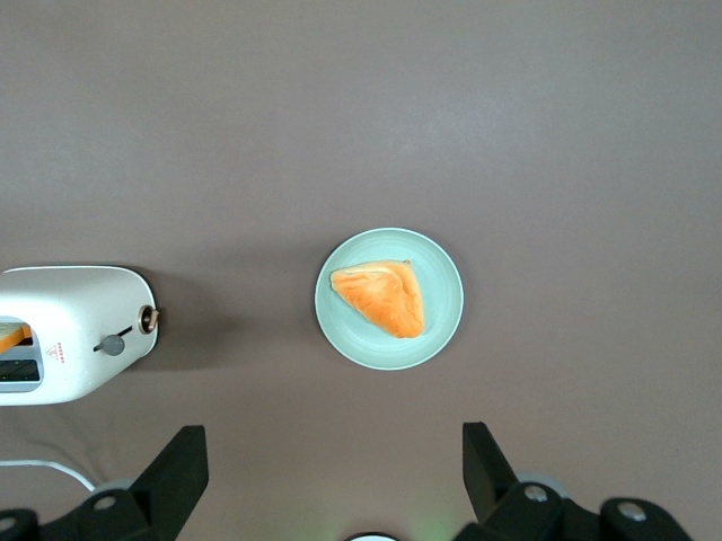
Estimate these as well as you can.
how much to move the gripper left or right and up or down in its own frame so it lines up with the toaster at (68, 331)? left by 0.311m, down by 0.051m
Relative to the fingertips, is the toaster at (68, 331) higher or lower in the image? higher
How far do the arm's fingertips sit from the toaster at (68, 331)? roughly 0.436m
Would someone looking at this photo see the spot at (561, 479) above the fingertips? no
